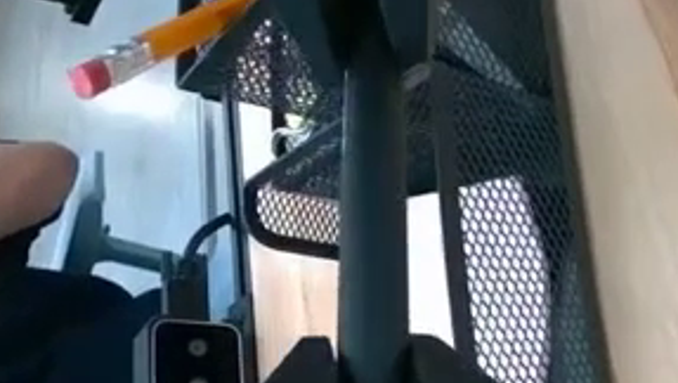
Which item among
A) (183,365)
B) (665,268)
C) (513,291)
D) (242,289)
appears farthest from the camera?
(242,289)

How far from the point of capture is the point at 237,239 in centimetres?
39.0

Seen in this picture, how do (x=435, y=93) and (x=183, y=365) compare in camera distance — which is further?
(x=183, y=365)

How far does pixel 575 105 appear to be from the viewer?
0.743 feet

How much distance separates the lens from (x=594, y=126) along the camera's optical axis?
0.720ft

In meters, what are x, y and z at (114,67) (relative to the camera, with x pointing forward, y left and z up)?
(0.156, 0.046, 0.025)

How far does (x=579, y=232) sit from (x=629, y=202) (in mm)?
16

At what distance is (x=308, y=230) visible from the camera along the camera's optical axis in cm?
28.1

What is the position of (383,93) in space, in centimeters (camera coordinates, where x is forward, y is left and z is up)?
(12.0, -0.7, 1.5)

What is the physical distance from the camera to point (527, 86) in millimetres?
235

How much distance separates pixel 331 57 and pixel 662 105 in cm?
11.3

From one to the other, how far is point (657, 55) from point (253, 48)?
0.106 metres

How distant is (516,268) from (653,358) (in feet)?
0.149

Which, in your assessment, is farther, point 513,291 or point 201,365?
point 201,365

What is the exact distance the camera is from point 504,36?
0.246m

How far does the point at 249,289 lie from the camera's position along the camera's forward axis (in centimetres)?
37.0

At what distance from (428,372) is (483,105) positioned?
15.8 cm

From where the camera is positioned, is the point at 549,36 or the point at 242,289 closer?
the point at 549,36

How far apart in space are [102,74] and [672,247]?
0.463 feet

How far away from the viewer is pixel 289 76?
0.221m

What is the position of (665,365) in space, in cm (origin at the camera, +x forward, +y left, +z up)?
(18.8, -7.9, -4.2)

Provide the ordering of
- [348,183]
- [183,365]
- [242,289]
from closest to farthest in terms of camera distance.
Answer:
[348,183] < [183,365] < [242,289]

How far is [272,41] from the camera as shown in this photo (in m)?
0.205
